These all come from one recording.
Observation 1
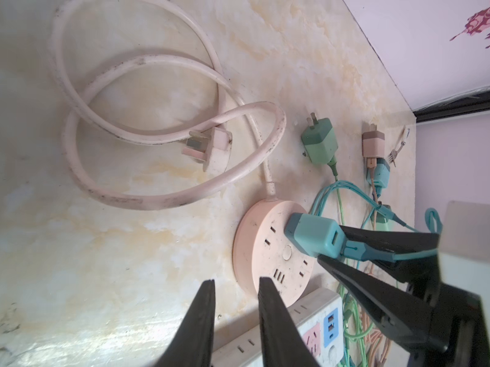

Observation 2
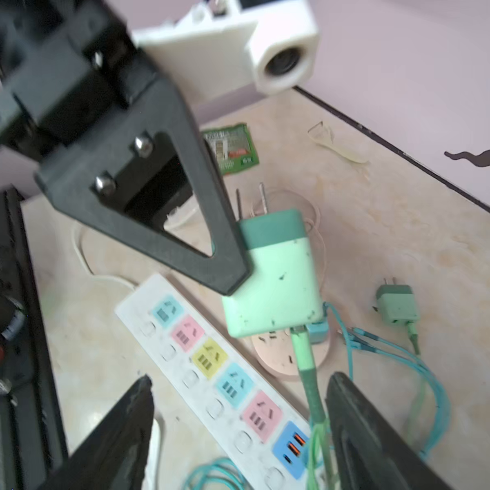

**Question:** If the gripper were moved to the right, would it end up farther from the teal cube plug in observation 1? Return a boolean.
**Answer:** false

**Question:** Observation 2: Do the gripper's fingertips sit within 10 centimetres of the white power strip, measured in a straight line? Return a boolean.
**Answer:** false

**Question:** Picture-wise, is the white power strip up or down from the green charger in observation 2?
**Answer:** down

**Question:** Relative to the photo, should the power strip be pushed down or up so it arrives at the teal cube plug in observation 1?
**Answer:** up

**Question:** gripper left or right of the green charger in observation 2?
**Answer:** left

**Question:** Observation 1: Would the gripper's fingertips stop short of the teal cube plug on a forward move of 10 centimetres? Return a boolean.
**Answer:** true

